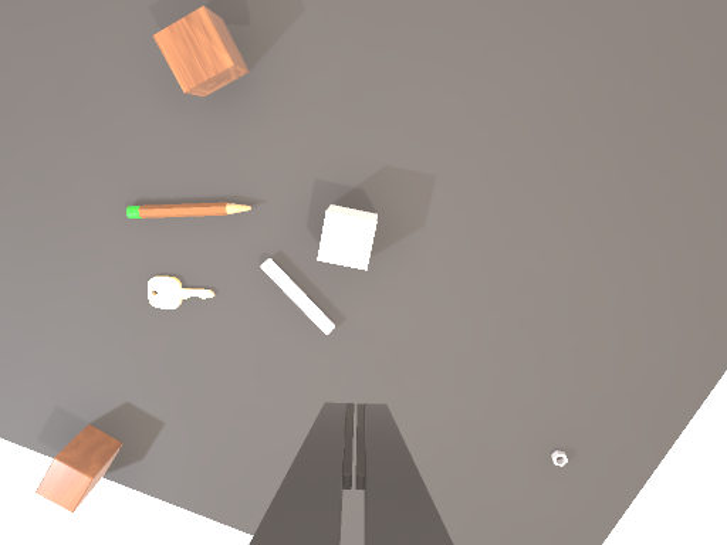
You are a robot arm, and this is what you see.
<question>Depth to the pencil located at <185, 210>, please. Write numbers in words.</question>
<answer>Three hundred thirty-one millimetres</answer>
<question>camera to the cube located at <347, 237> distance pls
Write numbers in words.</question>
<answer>Three hundred seven millimetres</answer>
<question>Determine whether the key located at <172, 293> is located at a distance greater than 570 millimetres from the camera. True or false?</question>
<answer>False</answer>
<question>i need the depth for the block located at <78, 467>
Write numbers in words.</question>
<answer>Three hundred forty-nine millimetres</answer>
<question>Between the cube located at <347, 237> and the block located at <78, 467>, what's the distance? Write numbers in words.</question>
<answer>Two hundred forty-nine millimetres</answer>
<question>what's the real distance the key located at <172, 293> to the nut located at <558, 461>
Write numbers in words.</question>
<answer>Three hundred nine millimetres</answer>
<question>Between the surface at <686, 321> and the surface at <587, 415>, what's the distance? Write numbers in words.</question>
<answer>Ninety-five millimetres</answer>
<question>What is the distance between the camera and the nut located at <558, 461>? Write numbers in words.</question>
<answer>Three hundred seventy-seven millimetres</answer>
